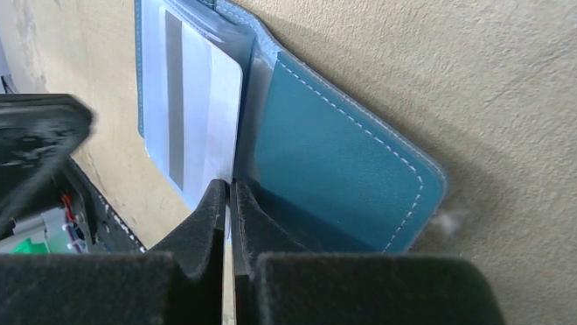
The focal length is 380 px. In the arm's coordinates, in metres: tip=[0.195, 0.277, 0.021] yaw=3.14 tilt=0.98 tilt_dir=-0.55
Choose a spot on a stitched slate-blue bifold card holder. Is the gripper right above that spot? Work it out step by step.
Stitched slate-blue bifold card holder: at (350, 187)
Where the gripper would land: (255, 174)
Error right in the image ≈ 0.052 m
Error up in the image ≈ 0.023 m (measured in the arm's xy plane; from this camera angle, the point appears below the landing spot)
Image right, in the arm's axes = (cos(yaw), sin(yaw)) = (cos(3.14), sin(3.14)) = (-1.000, 0.002)
Image up, in the arm's axes = (-sin(yaw), cos(yaw)) = (-0.002, -1.000)
Move = error right × image right + error up × image up = 0.052 × (-1.000, 0.002) + 0.023 × (-0.002, -1.000) = (-0.052, -0.023) m
Goal = tip + move = (0.195, 0.277) + (-0.052, -0.023) = (0.143, 0.254) m
Distance to move = √((-0.052)² + (-0.023)²) = 0.057 m
Lined up (within 0.02 m)? 0.057 ≥ 0.02, so no
